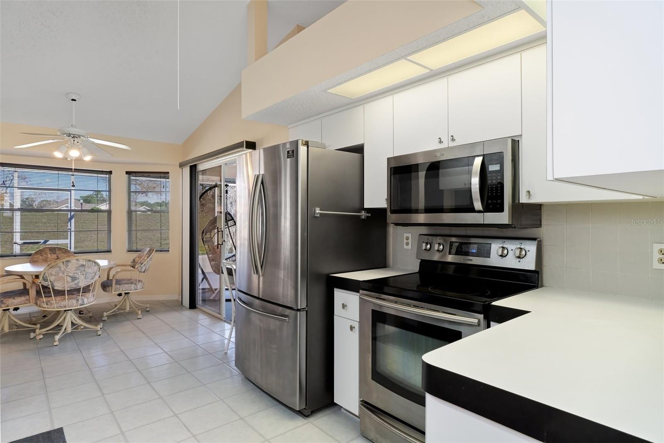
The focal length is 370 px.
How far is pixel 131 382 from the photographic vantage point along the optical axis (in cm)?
302

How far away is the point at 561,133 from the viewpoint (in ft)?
2.42

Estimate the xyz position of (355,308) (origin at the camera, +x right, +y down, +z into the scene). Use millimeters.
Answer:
(149, 564, 2398)

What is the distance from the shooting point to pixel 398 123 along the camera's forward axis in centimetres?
249

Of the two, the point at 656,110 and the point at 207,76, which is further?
the point at 207,76

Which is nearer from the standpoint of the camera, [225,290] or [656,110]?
[656,110]

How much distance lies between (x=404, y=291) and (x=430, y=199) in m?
0.59

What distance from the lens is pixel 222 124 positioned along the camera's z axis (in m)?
4.94

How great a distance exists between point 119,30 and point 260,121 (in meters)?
1.69

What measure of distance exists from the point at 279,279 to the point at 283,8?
8.16 ft

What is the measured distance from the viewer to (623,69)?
0.66 m

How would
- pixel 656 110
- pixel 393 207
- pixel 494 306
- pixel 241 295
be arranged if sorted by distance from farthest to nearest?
1. pixel 241 295
2. pixel 393 207
3. pixel 494 306
4. pixel 656 110

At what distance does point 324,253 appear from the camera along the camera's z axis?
262 centimetres

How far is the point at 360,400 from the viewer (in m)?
2.28

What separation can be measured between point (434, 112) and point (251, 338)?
211cm

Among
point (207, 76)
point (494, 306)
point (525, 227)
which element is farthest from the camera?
point (207, 76)

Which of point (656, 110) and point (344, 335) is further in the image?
point (344, 335)

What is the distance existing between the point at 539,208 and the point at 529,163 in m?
0.36

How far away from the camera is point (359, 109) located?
2.79 m

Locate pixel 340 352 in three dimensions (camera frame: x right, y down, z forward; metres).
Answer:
(0.06, 0.88, 2.49)

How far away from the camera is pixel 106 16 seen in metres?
3.45

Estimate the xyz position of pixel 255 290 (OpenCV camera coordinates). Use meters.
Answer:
(-0.59, 0.54, 2.87)

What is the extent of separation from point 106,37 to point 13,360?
3237 mm
